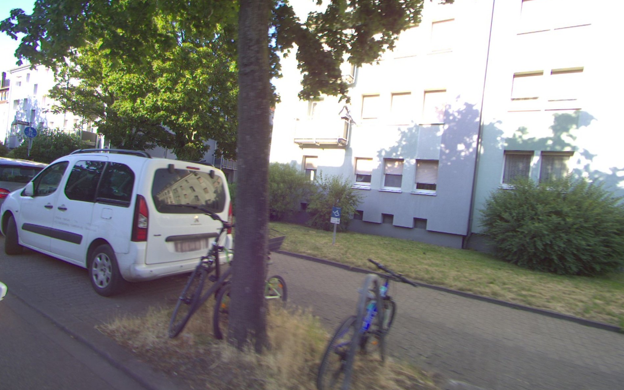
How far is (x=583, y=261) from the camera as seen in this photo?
8.34m

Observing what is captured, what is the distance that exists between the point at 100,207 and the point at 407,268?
587cm

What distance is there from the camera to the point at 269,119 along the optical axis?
3.03m

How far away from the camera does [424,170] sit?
1330 cm

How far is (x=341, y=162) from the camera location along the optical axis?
15.0 m

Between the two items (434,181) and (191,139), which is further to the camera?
(191,139)

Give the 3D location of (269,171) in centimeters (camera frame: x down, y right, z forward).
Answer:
(-21, -40, 304)

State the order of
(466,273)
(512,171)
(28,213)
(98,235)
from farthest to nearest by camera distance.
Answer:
(512,171), (466,273), (28,213), (98,235)

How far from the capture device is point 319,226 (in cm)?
1281

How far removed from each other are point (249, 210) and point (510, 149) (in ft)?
39.6

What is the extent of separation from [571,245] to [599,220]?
1.35 m

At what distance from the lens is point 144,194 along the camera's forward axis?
156 inches

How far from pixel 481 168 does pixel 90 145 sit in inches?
1116

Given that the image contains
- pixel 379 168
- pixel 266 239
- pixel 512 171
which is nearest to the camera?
pixel 266 239

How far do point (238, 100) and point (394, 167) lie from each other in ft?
38.6

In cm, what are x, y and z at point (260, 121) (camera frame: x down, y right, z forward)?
(-64, -46, 294)

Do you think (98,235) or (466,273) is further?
(466,273)

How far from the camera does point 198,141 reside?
1923 centimetres

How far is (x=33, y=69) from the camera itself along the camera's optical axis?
15.0ft

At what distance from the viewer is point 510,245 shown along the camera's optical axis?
923 cm

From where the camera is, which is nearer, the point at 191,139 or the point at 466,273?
the point at 466,273

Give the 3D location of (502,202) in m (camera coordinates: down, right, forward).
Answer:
(0.21, 5.93, 10.10)

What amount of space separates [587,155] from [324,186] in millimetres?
9734
